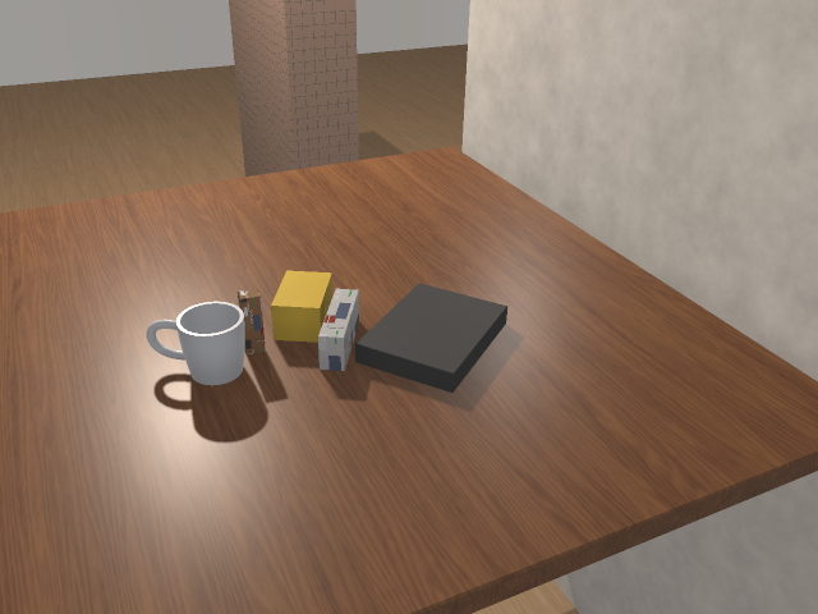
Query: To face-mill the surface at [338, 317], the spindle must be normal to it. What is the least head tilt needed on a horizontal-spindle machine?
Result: approximately 90°
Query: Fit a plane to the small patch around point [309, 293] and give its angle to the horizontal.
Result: approximately 0°
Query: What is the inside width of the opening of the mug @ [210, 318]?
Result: approximately 6.3 cm
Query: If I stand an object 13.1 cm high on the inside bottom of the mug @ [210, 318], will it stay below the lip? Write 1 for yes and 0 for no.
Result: 0
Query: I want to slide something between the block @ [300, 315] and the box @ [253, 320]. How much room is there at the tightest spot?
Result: approximately 1.4 cm
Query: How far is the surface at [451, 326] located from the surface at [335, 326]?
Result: approximately 13.8 cm
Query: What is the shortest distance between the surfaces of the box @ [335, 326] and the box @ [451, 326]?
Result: approximately 0.9 cm
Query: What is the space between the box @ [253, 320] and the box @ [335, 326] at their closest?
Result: approximately 6.9 cm
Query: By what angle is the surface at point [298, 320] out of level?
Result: approximately 90°
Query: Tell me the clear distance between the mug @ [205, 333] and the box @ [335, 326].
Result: approximately 8.0 cm
